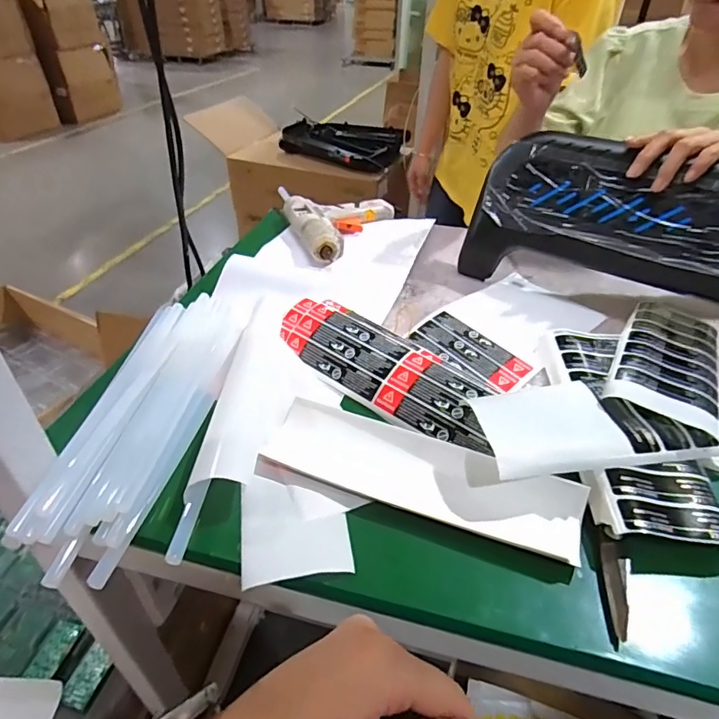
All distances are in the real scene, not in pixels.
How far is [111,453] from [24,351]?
1525 mm

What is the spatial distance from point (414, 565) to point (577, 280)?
0.458 meters

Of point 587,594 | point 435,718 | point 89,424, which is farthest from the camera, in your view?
point 89,424

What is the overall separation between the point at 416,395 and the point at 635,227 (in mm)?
306

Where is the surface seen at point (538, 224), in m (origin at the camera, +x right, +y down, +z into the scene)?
(0.207, -0.156, 0.573)

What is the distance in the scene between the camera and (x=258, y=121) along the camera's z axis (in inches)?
92.86

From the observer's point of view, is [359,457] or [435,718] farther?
[359,457]

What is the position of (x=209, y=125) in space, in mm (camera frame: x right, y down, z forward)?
(-706, -1104, 2346)

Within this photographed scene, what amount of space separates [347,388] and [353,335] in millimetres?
57

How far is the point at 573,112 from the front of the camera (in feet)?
2.656

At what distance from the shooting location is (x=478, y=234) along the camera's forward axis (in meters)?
0.618

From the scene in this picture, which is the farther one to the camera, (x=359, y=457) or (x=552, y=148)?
(x=552, y=148)

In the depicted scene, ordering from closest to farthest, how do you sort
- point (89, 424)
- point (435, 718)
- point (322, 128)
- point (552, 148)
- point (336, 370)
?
1. point (435, 718)
2. point (89, 424)
3. point (336, 370)
4. point (552, 148)
5. point (322, 128)

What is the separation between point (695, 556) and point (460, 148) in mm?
1038

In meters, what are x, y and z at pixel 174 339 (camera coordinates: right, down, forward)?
(-0.189, -0.020, 0.507)

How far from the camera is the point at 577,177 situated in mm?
548

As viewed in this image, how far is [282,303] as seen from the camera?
546 mm

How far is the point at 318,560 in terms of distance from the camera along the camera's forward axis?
34.5cm

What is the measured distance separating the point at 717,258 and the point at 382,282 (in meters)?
0.369

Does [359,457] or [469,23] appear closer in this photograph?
[359,457]

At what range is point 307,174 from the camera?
1.946 meters

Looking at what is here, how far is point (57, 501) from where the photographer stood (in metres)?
0.351

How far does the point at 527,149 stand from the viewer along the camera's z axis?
0.577 metres
